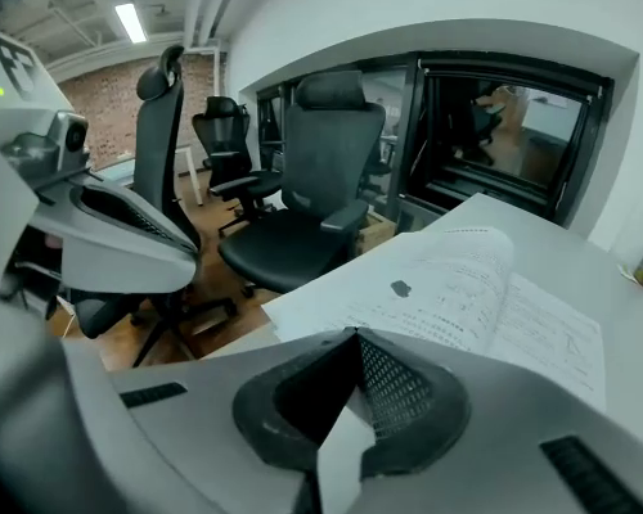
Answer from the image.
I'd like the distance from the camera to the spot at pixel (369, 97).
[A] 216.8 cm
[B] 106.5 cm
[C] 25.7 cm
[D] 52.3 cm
B
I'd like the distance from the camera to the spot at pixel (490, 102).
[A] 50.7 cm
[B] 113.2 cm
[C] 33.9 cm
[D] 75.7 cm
D
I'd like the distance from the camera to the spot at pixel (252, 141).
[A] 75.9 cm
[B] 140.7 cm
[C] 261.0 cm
C
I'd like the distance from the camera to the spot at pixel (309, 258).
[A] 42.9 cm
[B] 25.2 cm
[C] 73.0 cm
C
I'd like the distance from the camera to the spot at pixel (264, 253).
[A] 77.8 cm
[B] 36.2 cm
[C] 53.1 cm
A
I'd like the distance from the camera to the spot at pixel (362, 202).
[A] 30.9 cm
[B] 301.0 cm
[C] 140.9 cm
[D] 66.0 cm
D
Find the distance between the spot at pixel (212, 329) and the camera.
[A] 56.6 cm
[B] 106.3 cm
B
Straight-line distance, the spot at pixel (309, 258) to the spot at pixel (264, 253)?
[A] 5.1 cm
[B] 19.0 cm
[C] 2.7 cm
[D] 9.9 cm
B
